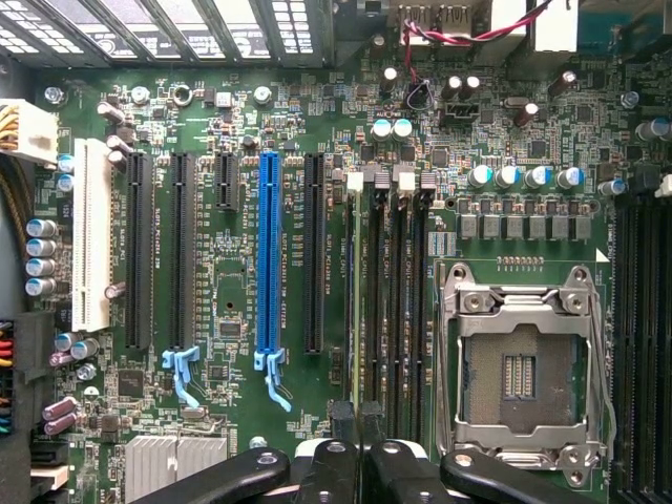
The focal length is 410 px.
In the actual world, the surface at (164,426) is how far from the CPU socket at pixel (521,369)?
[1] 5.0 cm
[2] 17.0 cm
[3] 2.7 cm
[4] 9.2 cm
[2] 17.0 cm
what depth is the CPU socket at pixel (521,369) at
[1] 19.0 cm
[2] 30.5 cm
[1] 19.0 cm
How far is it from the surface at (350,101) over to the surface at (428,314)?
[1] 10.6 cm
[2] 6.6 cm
[1] 10.6 cm
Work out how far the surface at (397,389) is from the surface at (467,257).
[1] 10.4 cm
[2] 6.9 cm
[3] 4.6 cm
[2] 6.9 cm
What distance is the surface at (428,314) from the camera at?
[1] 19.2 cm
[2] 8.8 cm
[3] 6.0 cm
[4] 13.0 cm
[1] 19.2 cm
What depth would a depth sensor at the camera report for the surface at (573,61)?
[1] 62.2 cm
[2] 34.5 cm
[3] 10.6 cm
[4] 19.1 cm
[4] 19.1 cm
